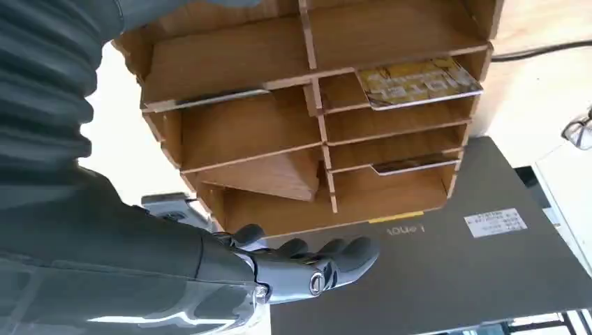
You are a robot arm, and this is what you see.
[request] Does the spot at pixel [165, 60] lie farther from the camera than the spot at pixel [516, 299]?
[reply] No
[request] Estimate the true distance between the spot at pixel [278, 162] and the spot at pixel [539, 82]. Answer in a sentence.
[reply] My estimate is 32.7 centimetres.
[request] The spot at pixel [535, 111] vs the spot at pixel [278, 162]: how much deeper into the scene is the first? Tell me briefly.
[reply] Just about 16.5 centimetres.
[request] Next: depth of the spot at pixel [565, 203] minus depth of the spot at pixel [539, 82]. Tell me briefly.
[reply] Around 21.2 centimetres deeper.
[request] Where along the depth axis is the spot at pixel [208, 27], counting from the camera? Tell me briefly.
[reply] Approximately 19.6 centimetres.
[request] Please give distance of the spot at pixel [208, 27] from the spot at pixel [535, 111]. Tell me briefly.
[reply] About 44.8 centimetres apart.
